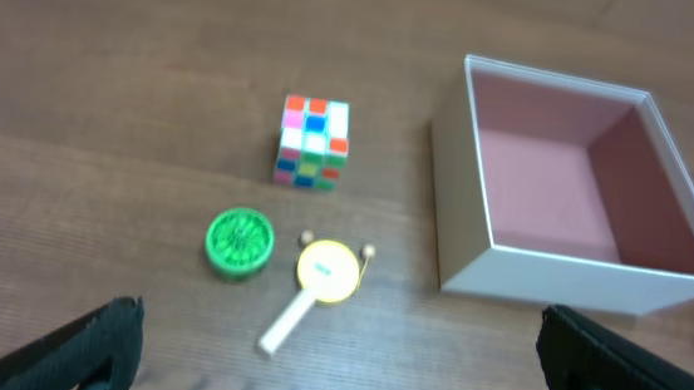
What's the range from the camera to the green round toy? No need to be exact.
313 mm
Would a 100 mm slot accommodate the colourful cube widthwise? Yes or no?
Yes
Compared to 80 mm, is the green round toy wider? Yes or no?
No
how long is the thing, the colourful cube
No need to be exact.
79 mm
